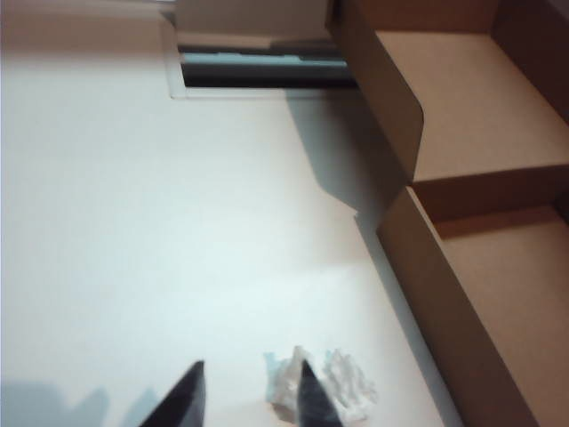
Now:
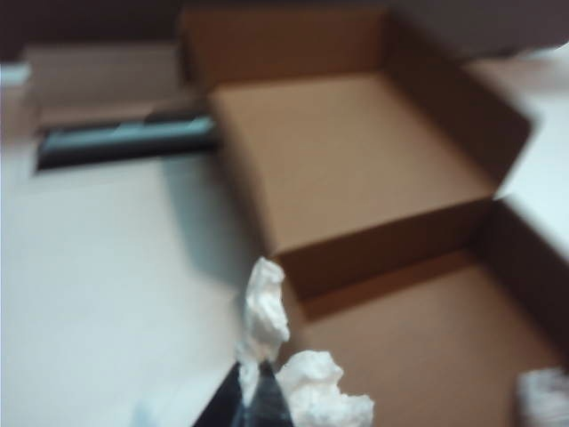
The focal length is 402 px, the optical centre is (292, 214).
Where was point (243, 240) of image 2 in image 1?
[358, 170]
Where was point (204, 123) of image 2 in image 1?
[321, 62]
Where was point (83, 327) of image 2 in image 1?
[240, 219]
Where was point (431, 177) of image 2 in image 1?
[539, 135]
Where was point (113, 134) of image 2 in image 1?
[242, 62]
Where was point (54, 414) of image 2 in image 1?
[228, 279]
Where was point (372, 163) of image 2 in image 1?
[487, 115]
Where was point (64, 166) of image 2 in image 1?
[206, 85]
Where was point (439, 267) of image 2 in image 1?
[527, 217]
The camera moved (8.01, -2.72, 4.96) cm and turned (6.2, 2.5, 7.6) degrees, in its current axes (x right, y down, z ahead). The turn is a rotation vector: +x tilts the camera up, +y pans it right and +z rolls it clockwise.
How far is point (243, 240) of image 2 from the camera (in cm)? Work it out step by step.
In image 1: (358, 170)
Lens distortion: small
Corrected for the turn = (358, 170) rotated by (-6.2, -2.5, -7.6) degrees = (336, 207)
Parallax in x = 336 − 243 = 93 px
Pixels from centre = 336 − 292 = 44 px
Depth = (focal length × move right − pixels from centre × move ahead) / parallax = (402 × 8.01 − 44 × 4.96) / 93 = (3220.02 − 218.24) / 93 = 3001.78 / 93 = 32.3 cm
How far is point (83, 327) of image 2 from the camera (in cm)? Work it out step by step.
In image 1: (240, 219)
Lens distortion: small
Corrected for the turn = (240, 219) rotated by (-6.2, -2.5, -7.6) degrees = (226, 271)
Parallax in x = 226 − 83 = 143 px
Pixels from centre = 226 − 292 = -66 px
Depth = (focal length × move right − pixels from centre × move ahead) / parallax = (402 × 8.01 − (-66) × 4.96) / 143 = (3220.02 − (-327.36)) / 143 = 3547.38 / 143 = 24.8 cm
